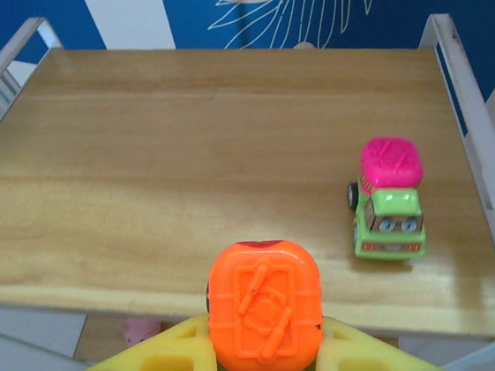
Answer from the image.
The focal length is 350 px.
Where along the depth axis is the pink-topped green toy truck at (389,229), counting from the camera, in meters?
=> About 0.146 meters from the camera.
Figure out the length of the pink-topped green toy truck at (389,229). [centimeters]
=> Roughly 5.4 centimeters.
